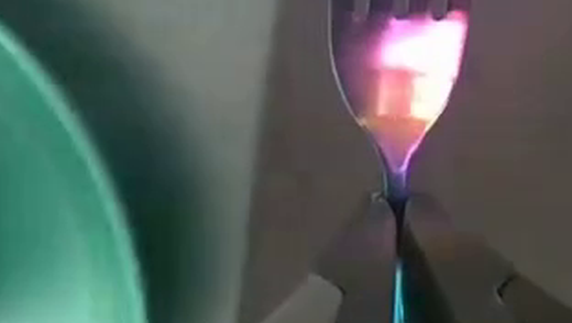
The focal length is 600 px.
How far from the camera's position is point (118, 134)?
0.697 feet

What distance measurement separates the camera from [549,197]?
0.170m

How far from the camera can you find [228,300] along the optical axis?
0.695 feet

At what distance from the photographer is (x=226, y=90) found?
19.9 cm

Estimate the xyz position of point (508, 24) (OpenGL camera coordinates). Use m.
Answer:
(0.064, 0.039, -0.163)

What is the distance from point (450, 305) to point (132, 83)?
0.162 meters

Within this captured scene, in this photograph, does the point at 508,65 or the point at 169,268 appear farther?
the point at 169,268

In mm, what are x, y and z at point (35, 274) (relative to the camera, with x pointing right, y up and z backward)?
(-91, -41, -228)

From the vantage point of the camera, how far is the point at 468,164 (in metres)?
0.174

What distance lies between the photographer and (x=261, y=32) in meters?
0.190

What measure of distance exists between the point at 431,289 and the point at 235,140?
0.133 meters

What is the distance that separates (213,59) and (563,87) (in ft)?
0.361

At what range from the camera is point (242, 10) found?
19.1 centimetres

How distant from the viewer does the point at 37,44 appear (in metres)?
0.209

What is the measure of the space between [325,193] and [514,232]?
0.060 meters

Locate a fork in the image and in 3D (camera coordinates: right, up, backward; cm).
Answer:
(406, 63), at (2.1, 1.7, -10.3)
